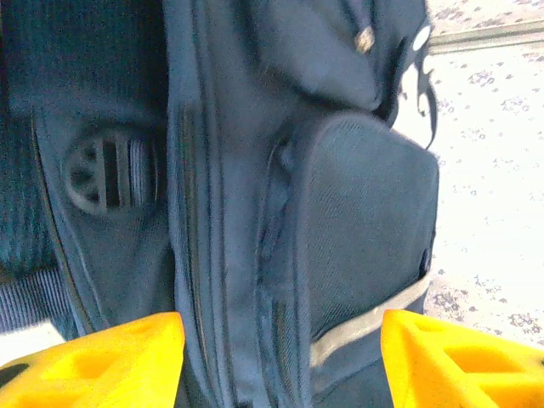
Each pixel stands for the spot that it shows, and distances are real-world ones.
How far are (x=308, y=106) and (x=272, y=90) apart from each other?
24 mm

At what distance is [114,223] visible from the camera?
0.393ft

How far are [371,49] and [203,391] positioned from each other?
21.8 cm

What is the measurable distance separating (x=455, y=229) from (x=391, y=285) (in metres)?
0.527

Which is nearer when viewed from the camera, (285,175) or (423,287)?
(285,175)

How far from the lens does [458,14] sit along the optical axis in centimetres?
62.4

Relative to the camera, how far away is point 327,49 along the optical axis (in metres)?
0.159

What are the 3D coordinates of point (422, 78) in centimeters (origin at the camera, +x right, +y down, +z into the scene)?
(12.7, -10.9, 28.6)

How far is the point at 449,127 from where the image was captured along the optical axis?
69.1 cm

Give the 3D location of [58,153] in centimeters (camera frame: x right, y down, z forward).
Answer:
(-6.9, -1.6, 10.5)

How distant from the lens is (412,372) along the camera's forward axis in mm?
72

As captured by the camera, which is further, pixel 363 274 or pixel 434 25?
pixel 434 25

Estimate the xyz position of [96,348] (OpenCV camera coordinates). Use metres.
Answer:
(-0.039, 0.031, 0.071)

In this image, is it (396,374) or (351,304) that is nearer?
(396,374)

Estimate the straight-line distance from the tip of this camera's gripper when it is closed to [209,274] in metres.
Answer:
0.051

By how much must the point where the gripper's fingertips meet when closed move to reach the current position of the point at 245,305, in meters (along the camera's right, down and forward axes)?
(-0.015, 0.009, 0.053)

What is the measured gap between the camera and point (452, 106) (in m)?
0.693

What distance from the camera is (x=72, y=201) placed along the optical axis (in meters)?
0.109

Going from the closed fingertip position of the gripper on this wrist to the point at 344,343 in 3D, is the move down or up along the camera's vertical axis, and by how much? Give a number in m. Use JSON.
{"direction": "down", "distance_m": 0.029}

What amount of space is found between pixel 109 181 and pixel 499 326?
27.79 inches

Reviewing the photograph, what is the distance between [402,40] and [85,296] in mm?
246

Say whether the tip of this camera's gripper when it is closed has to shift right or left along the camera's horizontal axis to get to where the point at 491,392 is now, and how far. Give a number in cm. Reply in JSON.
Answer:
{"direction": "right", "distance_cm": 3.6}

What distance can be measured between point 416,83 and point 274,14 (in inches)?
7.38

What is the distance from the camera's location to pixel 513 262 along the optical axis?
23.54 inches

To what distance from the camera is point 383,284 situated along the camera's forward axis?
20.3 centimetres

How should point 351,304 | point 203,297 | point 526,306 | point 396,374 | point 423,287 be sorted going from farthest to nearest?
1. point 526,306
2. point 423,287
3. point 351,304
4. point 203,297
5. point 396,374

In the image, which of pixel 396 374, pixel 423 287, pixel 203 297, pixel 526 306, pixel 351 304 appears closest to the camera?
pixel 396 374
